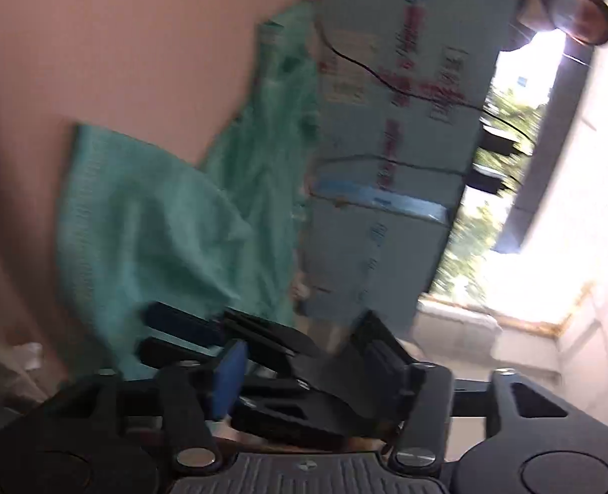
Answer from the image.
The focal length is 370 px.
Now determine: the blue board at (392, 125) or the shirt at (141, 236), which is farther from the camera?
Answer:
blue board
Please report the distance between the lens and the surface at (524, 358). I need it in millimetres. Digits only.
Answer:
2320
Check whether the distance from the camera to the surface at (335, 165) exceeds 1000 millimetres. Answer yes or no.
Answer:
No.
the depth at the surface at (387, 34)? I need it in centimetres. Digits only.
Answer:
46.7
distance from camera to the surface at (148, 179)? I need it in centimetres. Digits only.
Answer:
20.3
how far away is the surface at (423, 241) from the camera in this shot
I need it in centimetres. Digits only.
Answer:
72.2
